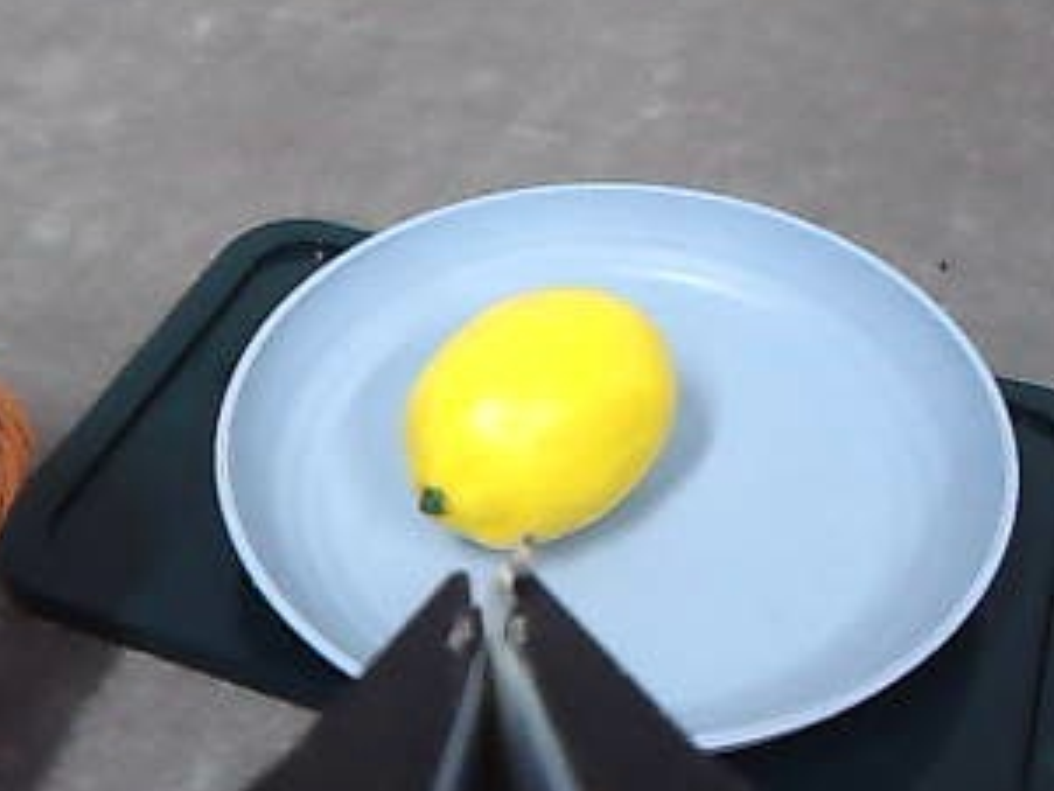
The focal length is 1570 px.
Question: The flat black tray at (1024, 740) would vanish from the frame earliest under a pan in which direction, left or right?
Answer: left

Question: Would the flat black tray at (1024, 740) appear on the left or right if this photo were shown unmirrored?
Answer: right

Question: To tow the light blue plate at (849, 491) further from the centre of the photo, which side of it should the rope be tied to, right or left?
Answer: right

